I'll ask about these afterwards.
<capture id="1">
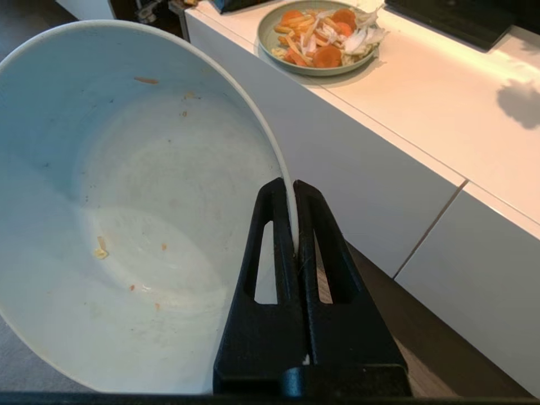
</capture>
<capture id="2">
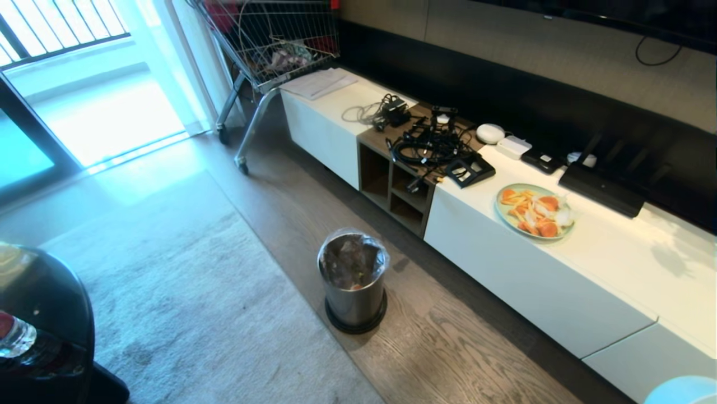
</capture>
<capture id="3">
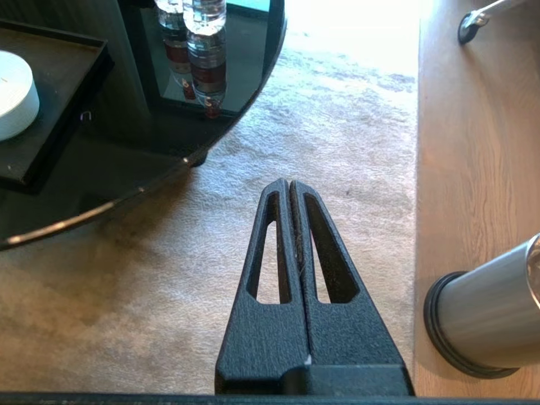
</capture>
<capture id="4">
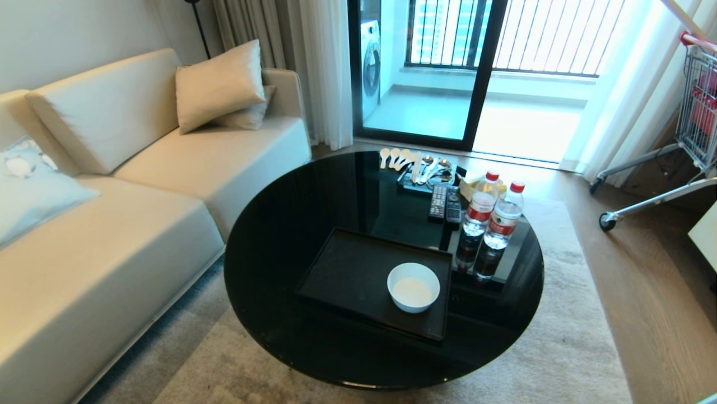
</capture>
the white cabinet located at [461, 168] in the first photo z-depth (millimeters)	463
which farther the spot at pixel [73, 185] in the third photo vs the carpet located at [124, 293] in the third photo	carpet located at [124, 293] in the third photo
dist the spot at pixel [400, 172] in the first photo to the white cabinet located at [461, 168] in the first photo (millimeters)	75
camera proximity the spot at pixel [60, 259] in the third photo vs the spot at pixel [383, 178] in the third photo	spot at pixel [60, 259] in the third photo
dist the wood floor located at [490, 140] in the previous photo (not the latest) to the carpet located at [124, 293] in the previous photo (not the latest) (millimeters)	1088
